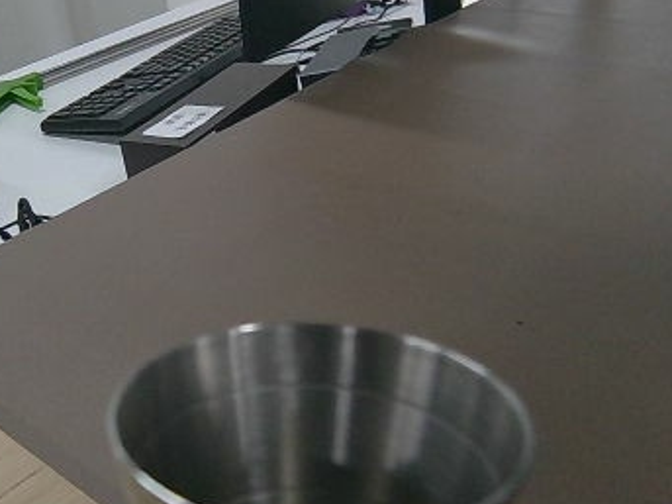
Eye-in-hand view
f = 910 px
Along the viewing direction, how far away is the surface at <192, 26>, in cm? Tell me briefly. The surface at <192, 26> sits 143.7 centimetres from the camera.
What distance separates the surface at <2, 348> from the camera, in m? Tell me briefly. In this image, the depth of the surface at <2, 348> is roughly 0.510 metres.
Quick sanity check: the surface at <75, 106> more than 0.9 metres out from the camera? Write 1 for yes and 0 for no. 1
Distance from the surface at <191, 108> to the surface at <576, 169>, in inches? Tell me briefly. As the crow flies, the surface at <576, 169> to the surface at <191, 108> is 17.0 inches.
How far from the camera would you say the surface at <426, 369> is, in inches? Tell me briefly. The camera is separated from the surface at <426, 369> by 6.4 inches.
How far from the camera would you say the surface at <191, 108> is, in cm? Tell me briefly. The estimated depth of the surface at <191, 108> from the camera is 92.9 centimetres.
